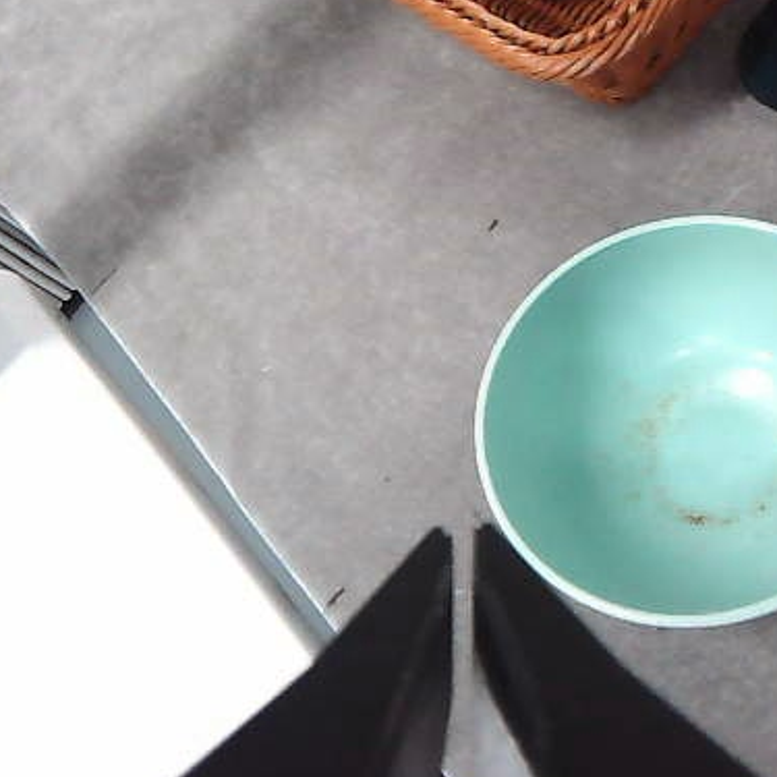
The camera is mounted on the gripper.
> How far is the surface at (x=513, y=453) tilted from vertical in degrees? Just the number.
16
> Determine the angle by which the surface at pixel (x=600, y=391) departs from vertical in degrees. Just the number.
31
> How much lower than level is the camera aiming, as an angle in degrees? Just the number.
53
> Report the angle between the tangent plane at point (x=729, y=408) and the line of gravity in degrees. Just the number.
86
